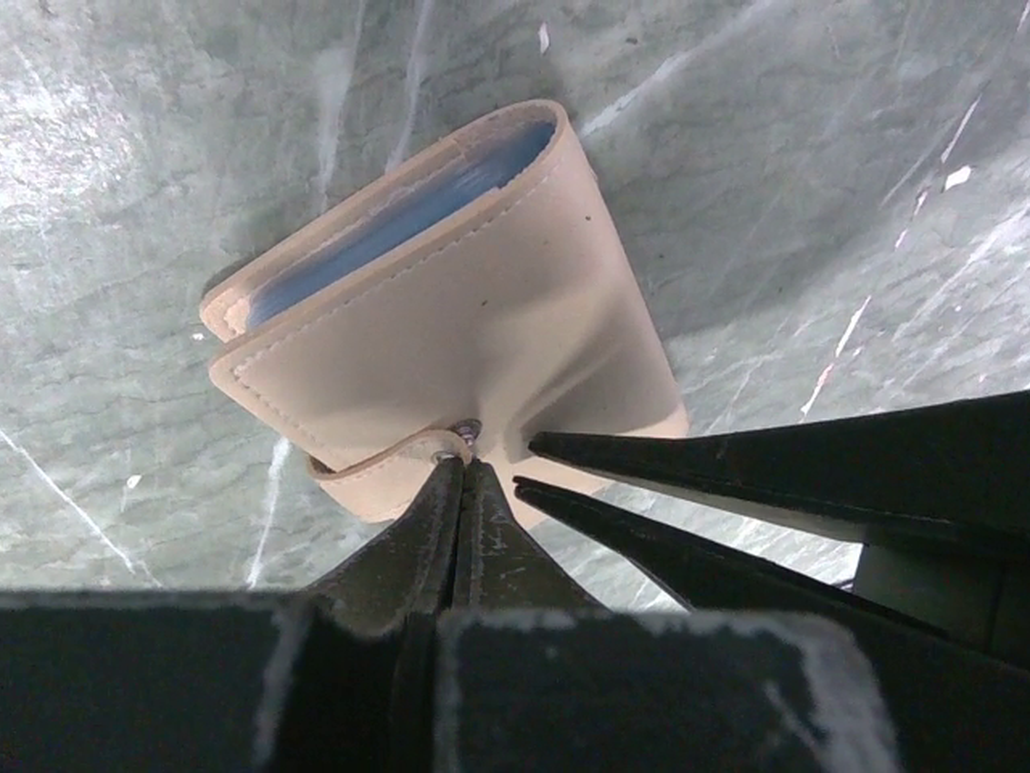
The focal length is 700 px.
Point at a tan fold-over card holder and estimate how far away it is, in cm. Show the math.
Position in the image: (482, 326)
Edge pixels: (287, 436), (625, 259)
Span in the image = √((625 − 287)² + (436 − 259)²) = 382 px
Physical span ≈ 7.4 cm
Distance = focal length × physical span ÷ span in the image = 700 × 7.4 ÷ 382 = 13.6 cm
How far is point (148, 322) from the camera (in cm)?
13.2
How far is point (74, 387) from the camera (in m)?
0.137
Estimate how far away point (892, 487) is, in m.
0.100
